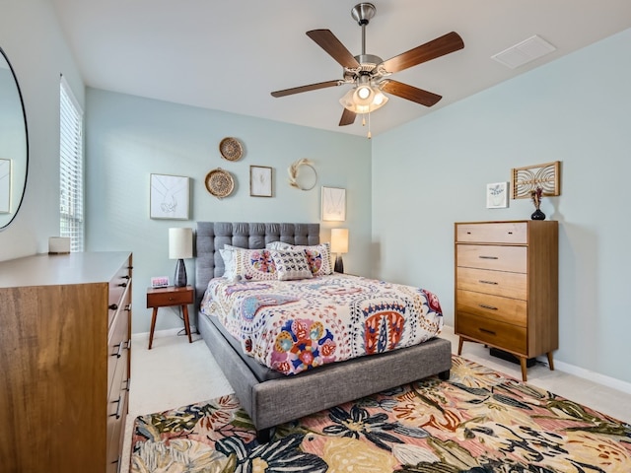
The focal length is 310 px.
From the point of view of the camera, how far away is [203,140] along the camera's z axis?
3912mm

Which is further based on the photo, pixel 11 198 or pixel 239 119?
pixel 239 119

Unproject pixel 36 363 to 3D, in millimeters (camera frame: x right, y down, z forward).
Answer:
(-700, 318, 787)

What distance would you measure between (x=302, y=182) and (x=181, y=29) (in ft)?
8.07

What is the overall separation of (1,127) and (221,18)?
5.25 feet

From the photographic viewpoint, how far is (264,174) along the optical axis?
14.0 feet

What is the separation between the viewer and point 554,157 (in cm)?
287

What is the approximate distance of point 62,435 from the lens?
0.82 m

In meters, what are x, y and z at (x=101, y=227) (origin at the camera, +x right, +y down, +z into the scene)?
(-2.35, -0.10, 3.44)

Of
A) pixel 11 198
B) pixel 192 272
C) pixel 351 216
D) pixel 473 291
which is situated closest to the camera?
pixel 11 198

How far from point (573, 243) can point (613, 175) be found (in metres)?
0.62

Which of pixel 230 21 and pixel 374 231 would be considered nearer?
pixel 230 21

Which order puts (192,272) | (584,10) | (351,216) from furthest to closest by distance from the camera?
(351,216), (192,272), (584,10)

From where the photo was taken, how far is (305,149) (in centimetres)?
458

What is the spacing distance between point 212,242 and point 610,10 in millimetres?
4064

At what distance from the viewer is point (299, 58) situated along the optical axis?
2773 millimetres

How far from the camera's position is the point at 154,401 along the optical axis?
2293 millimetres

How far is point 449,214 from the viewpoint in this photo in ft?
12.7

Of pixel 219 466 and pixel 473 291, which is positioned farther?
pixel 473 291

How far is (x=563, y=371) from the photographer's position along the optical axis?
280cm

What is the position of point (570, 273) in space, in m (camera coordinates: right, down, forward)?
(2.27, 0.33, 2.79)

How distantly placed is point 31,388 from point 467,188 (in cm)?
391

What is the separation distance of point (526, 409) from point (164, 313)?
11.9ft
